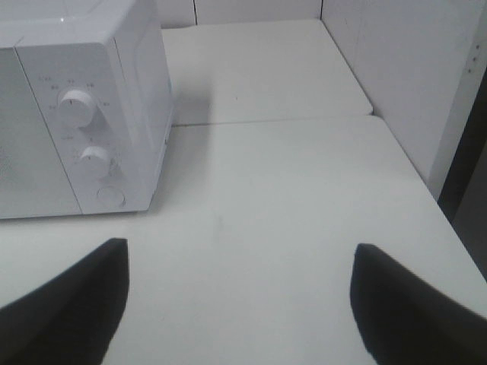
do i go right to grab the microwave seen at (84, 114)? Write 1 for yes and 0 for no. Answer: 0
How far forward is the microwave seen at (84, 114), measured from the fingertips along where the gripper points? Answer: 31.9 cm
